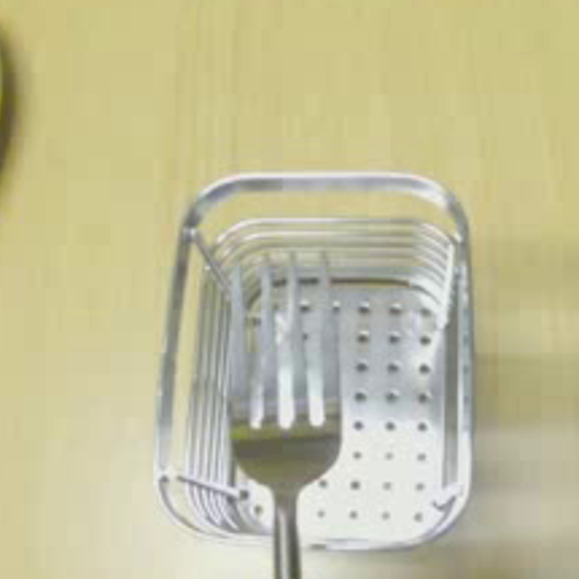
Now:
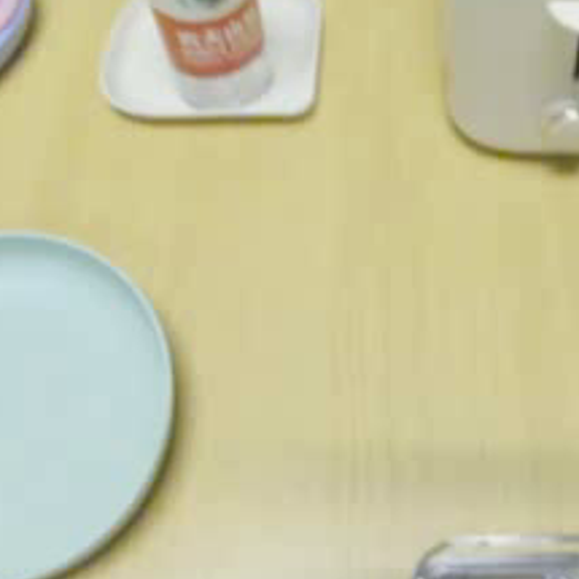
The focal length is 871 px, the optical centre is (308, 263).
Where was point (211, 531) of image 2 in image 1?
[36, 237]
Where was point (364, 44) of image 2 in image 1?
out of view
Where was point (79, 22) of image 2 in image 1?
out of view
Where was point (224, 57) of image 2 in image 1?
out of view
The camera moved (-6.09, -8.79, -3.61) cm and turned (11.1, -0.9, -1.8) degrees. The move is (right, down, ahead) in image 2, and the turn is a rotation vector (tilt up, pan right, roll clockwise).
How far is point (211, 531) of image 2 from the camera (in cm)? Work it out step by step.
Match in image 1: (36, 237)
Lens distortion: too large to triangulate
Estimated depth ≈ 37.1 cm
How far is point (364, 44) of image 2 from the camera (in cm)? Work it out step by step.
Match in image 1: out of view, so can't triangulate
Estimated depth ≈ 55.1 cm
